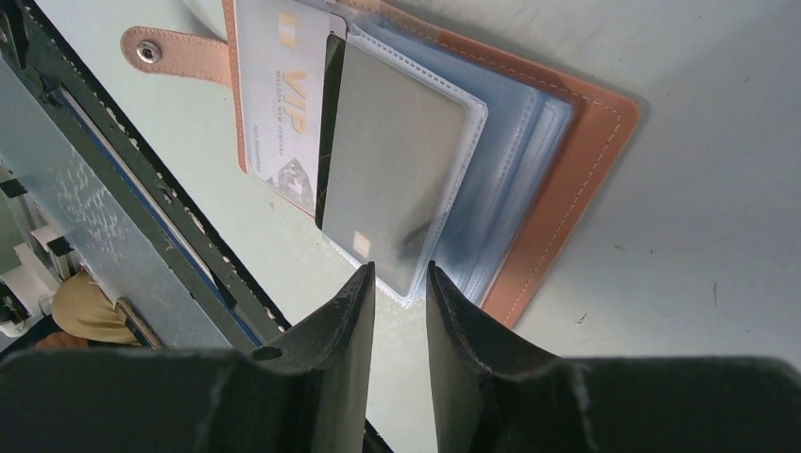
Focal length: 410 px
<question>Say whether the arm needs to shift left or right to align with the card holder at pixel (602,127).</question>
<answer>right</answer>
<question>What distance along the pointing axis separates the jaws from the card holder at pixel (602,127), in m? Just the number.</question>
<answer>0.007</answer>
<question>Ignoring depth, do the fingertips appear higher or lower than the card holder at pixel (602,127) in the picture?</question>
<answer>lower</answer>
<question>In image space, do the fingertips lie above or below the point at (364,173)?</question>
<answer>below</answer>
